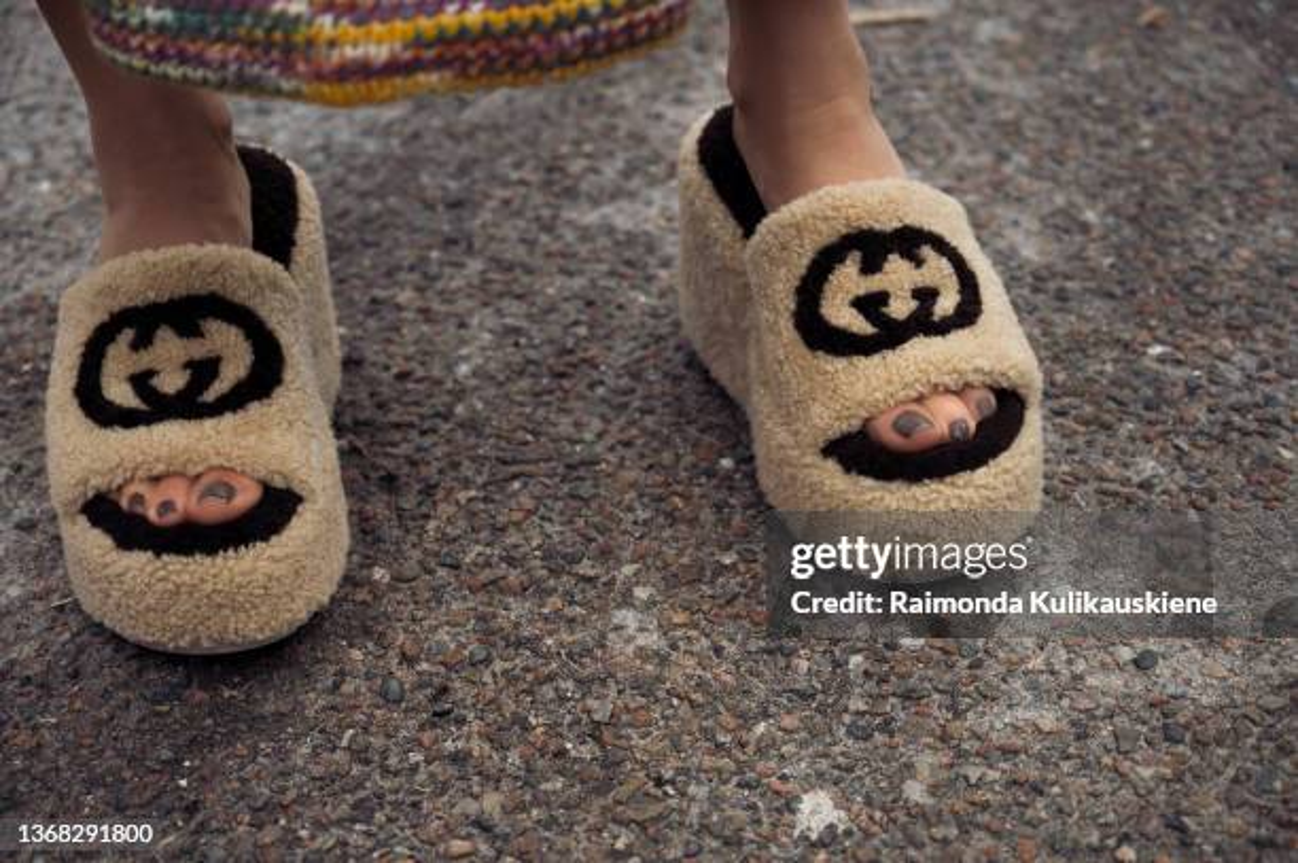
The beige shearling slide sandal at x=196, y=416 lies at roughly 33.0 inches from the camera.
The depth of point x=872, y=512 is 33.0 inches.
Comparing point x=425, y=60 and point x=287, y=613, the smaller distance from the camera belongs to point x=425, y=60.
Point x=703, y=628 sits 33.7 inches from the camera.
